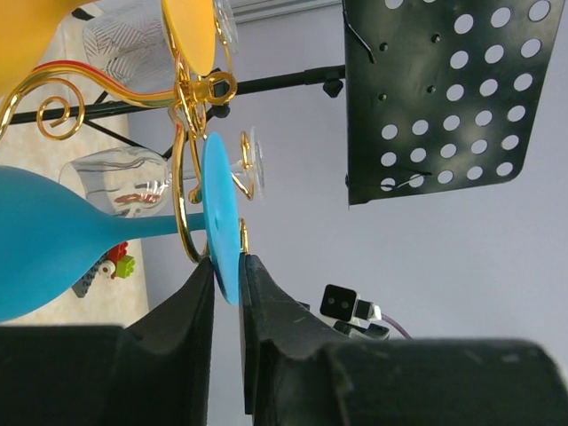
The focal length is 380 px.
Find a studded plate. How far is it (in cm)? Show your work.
Pixel: (445, 92)
Opposite edges: (347, 102), (538, 102)
Size in pixels = 538 - 347 = 191 px
True size ≈ 26.2 cm
Distance = focal length · true size / size in pixels = 380 · 26.2 / 191 = 52.1 cm
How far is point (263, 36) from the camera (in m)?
0.850
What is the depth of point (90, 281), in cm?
63.9
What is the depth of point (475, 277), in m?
0.777
